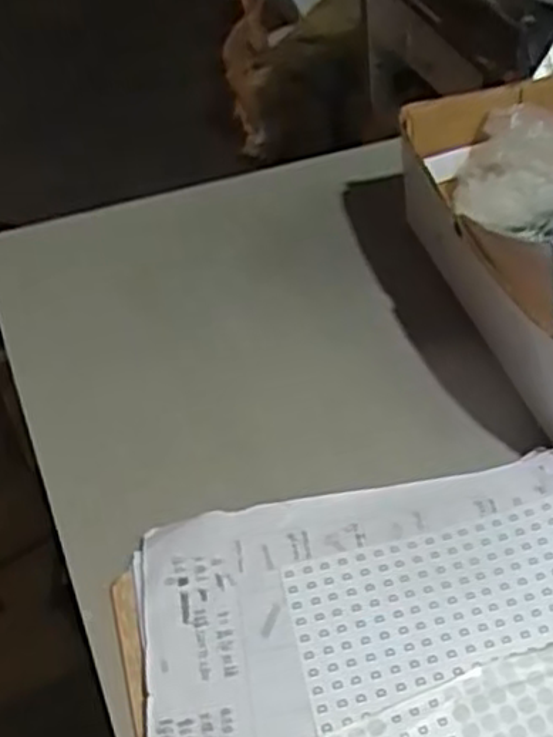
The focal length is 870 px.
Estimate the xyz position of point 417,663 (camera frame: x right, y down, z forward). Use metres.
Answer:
(0.082, 0.175, 0.494)

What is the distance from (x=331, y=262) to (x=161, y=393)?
215mm

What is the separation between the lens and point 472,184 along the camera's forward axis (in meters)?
0.744

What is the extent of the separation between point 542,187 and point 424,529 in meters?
0.300

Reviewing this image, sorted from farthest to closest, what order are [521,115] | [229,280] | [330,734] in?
1. [229,280]
2. [521,115]
3. [330,734]

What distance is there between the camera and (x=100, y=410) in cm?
88.5

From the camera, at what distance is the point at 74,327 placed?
90.7 centimetres

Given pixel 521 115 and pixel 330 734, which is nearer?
pixel 330 734

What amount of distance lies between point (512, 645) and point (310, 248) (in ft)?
1.648

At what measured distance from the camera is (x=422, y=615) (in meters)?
0.516

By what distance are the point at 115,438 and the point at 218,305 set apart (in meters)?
0.170

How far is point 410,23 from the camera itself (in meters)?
1.331

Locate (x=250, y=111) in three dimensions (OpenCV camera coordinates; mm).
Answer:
(-52, -673, 2500)

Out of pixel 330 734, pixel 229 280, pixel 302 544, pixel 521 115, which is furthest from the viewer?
pixel 229 280

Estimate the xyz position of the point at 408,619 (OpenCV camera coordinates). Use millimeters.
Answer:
(80, 154, 516)

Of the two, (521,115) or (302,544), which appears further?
(521,115)

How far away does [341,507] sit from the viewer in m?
0.583

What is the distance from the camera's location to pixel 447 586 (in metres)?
0.528

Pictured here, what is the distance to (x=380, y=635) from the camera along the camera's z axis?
512 millimetres

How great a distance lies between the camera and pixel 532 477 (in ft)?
1.885

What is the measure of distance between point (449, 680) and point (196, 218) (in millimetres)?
563

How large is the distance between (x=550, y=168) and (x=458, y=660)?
0.422 m

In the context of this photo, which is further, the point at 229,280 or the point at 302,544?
the point at 229,280
